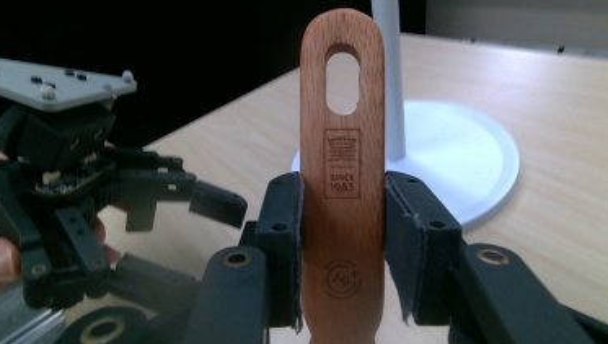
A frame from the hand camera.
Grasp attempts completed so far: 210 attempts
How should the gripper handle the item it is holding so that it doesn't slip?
Keep the jaws pressed evenly and firmly on both side edges of the handle, without squeezing hard enough to dent it.
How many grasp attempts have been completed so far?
So far, 210 attempts have been completed.
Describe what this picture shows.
Dark gripper jaws hold an upright brown wooden handle with engraved markings above a light wood-grain table, with a round white base and pole behind it and another dark mechanical device on the left.
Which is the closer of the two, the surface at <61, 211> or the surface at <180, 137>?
surface at <61, 211>
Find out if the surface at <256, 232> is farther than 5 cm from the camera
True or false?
True
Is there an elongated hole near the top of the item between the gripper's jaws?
Yes, there is an elongated hole near its rounded top end.
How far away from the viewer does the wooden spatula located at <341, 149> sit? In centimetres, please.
8.8
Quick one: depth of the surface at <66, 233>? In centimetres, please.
17.2
